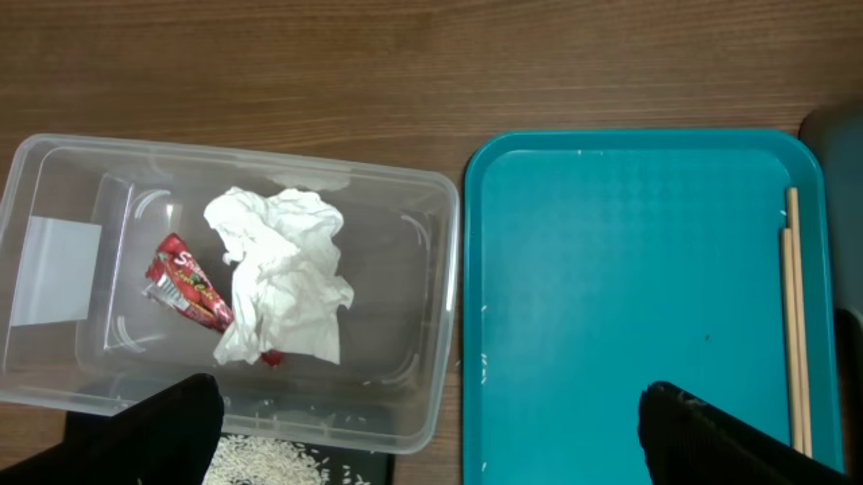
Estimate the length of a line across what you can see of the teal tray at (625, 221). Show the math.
Real size ≈ 30.1 cm
Edges: (464, 309), (829, 305)
Size in the image = √((829 - 464)² + (309 - 305)²) = 365 px
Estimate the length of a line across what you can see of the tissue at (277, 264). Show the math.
Real size ≈ 12.5 cm
Edges: (277, 195), (279, 350)
Size in the image = √((279 - 277)² + (350 - 195)²) = 155 px
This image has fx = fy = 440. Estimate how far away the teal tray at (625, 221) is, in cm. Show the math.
Distance from the camera = focal length × real size / size in the image = 440 × 30.1 / 365 = 36.3 cm
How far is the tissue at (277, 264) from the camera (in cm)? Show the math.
Distance from the camera = focal length × real size / size in the image = 440 × 12.5 / 155 = 35.5 cm
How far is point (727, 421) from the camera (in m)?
0.073
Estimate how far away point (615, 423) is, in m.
0.369
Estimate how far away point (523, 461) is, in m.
0.369
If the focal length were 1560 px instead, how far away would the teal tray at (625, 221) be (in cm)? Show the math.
Distance from the camera = focal length × real size / size in the image = 1560 × 30.1 / 365 = 128.6 cm
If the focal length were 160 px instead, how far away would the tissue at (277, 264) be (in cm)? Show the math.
Distance from the camera = focal length × real size / size in the image = 160 × 12.5 / 155 = 12.9 cm
